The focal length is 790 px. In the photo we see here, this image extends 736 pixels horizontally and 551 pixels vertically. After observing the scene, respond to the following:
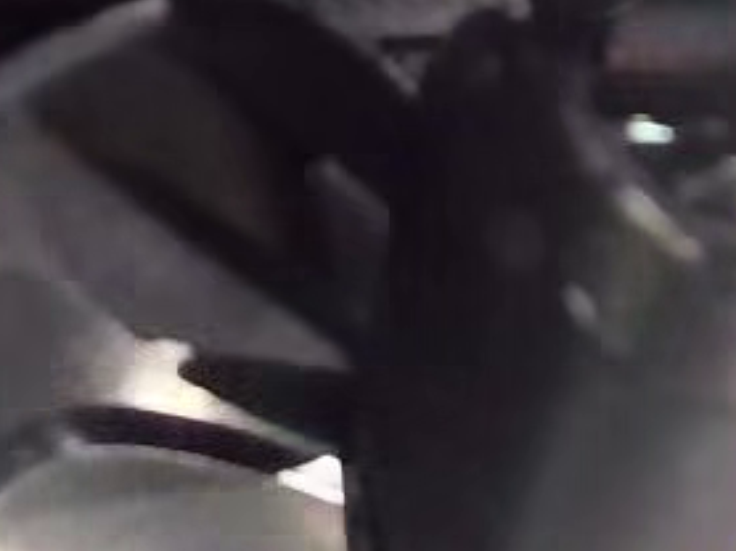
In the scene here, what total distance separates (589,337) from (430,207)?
1.7cm

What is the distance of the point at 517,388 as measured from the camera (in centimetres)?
5.9

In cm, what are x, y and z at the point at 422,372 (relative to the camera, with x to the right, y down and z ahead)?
(0.4, 0.8, 6.8)

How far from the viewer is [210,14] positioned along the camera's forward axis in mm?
64

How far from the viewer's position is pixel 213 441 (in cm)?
9.2

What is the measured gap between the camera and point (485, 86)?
2.20 inches

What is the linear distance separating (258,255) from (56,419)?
2.9 cm

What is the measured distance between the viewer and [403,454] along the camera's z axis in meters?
0.072

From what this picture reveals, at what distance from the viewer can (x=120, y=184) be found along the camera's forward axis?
0.072m

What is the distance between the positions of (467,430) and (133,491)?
46 millimetres

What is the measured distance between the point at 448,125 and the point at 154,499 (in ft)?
0.192

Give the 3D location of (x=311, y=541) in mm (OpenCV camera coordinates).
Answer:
(-8, 32, 100)

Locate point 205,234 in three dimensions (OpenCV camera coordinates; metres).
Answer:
(-0.017, -0.004, 0.078)

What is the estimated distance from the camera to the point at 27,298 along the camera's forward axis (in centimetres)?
7.5

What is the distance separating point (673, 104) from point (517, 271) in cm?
1.4

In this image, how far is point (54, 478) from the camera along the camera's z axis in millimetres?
87

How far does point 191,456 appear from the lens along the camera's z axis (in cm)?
9.2

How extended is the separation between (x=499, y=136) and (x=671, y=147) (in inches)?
0.41
